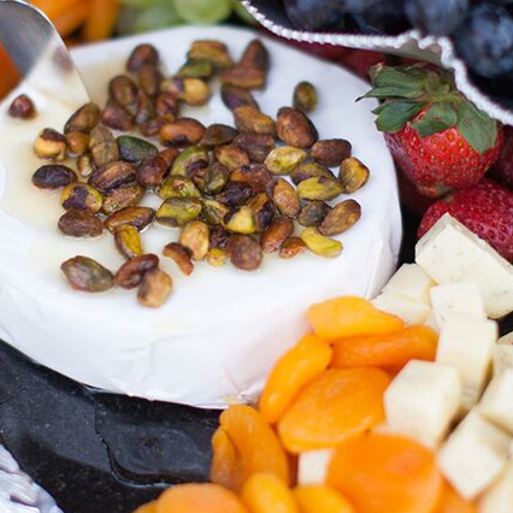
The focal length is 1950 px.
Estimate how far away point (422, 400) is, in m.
0.52
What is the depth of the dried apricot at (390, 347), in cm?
54.4
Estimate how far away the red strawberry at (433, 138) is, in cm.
55.6
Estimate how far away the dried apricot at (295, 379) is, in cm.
53.8
